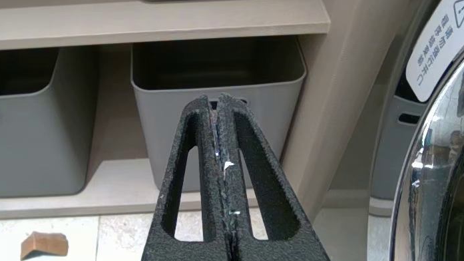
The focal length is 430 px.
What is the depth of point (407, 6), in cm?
42.7
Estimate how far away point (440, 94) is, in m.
0.28
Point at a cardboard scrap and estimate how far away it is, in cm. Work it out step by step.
Location: (42, 244)
Endpoints: (20, 247), (67, 242)
Size in the image = sqrt((67 - 20)^2 + (247 - 242)^2) = 47 px
True size ≈ 8.7 cm
Distance from the camera = focal length * true size / size in the image = 430 * 8.7 / 47 = 79.6 cm
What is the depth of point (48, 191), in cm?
82.8
